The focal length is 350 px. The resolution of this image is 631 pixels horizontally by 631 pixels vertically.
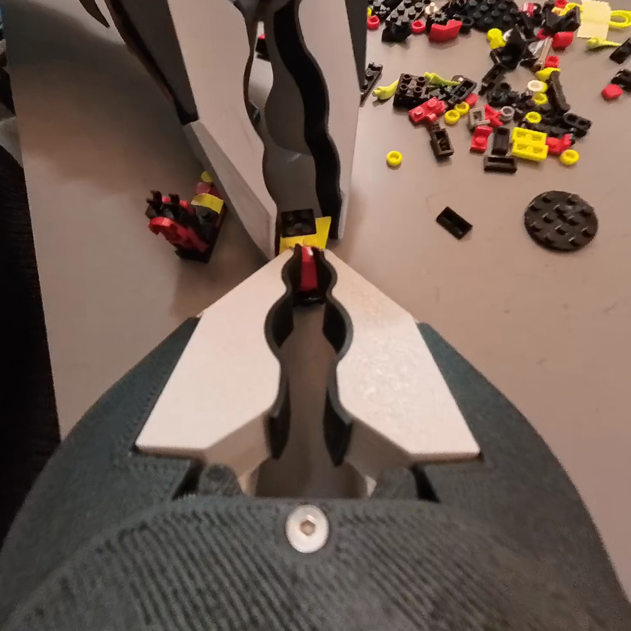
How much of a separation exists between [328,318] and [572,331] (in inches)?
4.68

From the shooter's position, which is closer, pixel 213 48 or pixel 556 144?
pixel 213 48

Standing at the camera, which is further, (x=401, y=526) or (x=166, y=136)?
(x=166, y=136)

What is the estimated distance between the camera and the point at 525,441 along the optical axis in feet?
0.226

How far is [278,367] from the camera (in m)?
0.082

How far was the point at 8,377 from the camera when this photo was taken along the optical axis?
15.8 centimetres

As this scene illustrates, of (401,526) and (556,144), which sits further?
(556,144)

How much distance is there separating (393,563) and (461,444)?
0.086 ft

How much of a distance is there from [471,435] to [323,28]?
147 mm

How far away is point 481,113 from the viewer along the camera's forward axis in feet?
0.604

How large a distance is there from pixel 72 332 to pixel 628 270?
262mm

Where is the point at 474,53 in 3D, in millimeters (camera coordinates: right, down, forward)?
(97, -161, 203)

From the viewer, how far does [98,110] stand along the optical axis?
20.5 cm

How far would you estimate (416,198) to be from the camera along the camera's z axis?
0.179 m

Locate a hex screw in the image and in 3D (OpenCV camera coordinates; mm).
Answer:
(307, 529), at (-1, 32, 56)

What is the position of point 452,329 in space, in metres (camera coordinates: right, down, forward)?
(0.061, 0.005, 0.160)

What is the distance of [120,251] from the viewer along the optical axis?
0.586ft

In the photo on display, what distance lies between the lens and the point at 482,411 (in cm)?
7.4
